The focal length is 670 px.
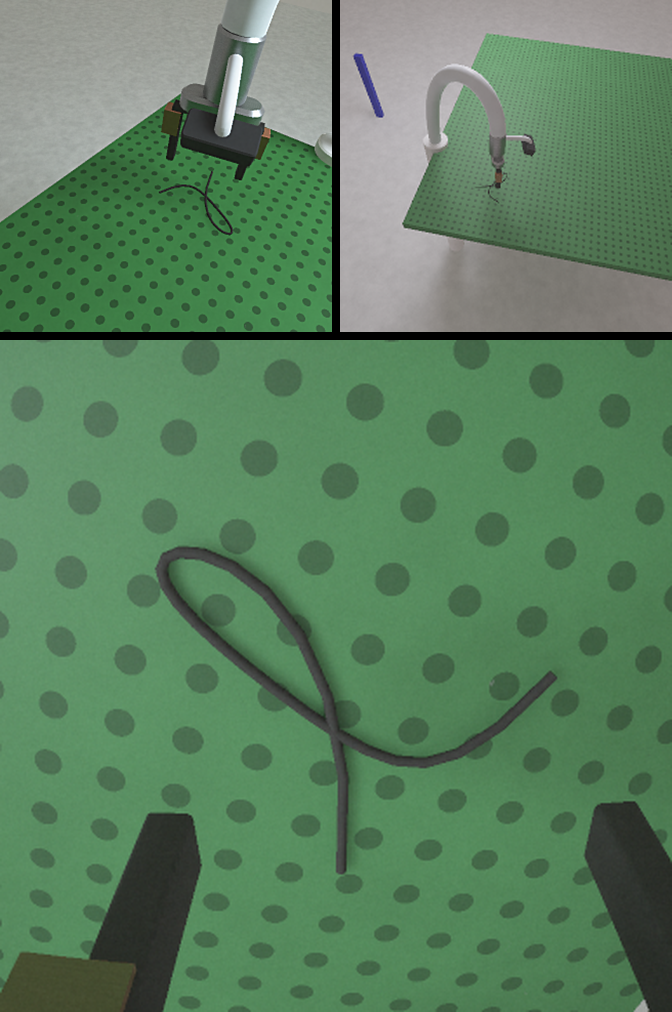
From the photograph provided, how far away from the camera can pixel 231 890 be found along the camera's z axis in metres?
0.232

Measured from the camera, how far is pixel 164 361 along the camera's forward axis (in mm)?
155

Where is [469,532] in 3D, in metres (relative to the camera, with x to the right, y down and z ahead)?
(0.037, -0.040, 0.179)

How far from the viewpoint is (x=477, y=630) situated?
192 mm

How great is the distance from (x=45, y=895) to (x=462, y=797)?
0.160 metres

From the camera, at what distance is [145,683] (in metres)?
0.195

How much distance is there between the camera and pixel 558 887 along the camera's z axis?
240mm

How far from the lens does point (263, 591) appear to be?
0.592 ft

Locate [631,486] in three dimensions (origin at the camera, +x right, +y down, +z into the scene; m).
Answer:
(0.085, -0.054, 0.174)

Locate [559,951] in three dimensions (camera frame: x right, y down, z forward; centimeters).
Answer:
(9.5, 11.8, 25.7)

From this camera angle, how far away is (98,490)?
16.9cm

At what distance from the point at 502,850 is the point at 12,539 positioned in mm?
191

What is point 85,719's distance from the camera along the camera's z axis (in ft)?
0.653

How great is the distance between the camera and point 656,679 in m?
0.202
